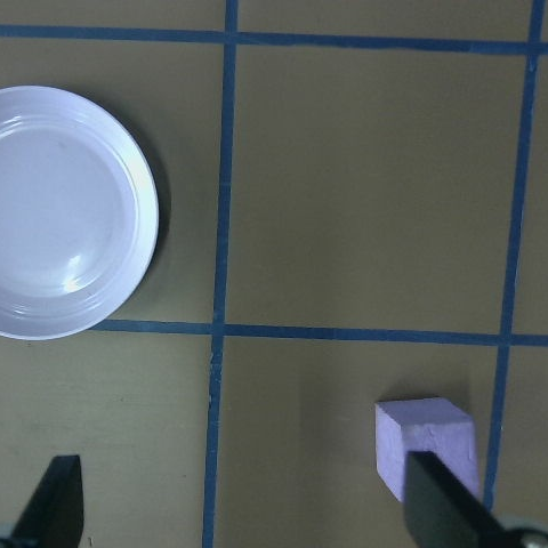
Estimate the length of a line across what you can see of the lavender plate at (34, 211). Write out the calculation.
True size ≈ 20.0 cm
Edges: (32, 86), (32, 339)
Apparent size = 339 − 86 = 253 px
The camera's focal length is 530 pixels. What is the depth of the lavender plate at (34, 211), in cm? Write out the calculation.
Distance from the camera = focal length × true size ÷ apparent size = 530 × 20.0 ÷ 253 = 41.9 cm
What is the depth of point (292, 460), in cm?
45.8
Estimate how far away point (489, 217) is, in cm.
43.8
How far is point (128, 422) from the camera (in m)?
0.46
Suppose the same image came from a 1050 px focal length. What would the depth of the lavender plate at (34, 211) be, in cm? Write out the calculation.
Distance from the camera = focal length × true size ÷ apparent size = 1050 × 20.0 ÷ 253 = 83.0 cm
